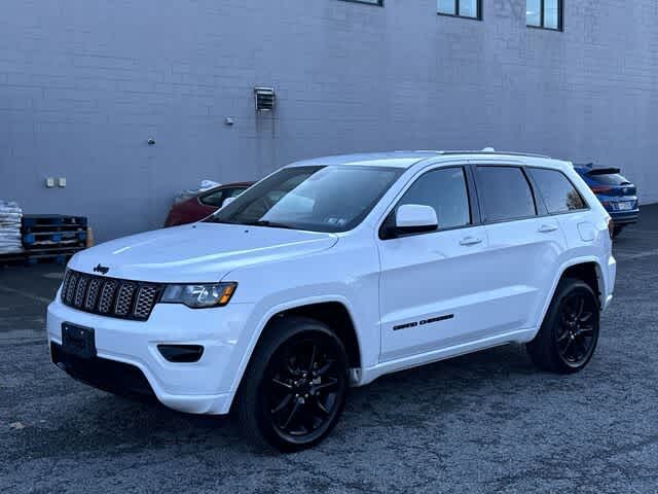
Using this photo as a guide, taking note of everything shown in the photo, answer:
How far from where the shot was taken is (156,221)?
16.6m

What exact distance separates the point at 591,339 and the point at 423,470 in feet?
9.19

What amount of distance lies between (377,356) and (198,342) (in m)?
1.29

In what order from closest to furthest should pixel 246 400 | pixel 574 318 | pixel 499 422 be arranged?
pixel 246 400 → pixel 499 422 → pixel 574 318

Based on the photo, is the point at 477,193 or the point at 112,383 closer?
the point at 112,383

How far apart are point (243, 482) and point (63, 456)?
114cm

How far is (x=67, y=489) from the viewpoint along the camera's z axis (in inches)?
169

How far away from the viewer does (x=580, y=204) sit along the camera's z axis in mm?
6914

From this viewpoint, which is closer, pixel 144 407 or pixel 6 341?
pixel 144 407

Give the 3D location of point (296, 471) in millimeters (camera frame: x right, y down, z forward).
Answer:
(-177, 1231, 4531)

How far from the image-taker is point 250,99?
17.5 metres

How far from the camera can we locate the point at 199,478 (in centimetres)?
445

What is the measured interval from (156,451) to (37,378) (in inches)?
81.2

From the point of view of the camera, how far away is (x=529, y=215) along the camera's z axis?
6.38 metres

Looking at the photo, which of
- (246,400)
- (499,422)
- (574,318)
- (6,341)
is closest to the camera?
(246,400)

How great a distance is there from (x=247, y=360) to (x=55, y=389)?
2.34m

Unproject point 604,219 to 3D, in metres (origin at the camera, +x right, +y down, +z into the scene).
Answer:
(2.34, -0.23, 7.03)

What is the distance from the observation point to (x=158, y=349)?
172 inches

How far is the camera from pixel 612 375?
661cm

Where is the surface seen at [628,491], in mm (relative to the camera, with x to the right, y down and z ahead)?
(1552, 1264, 4281)

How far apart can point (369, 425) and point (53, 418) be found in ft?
6.84

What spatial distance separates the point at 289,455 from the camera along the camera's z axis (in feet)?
15.6

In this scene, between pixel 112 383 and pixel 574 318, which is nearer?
pixel 112 383
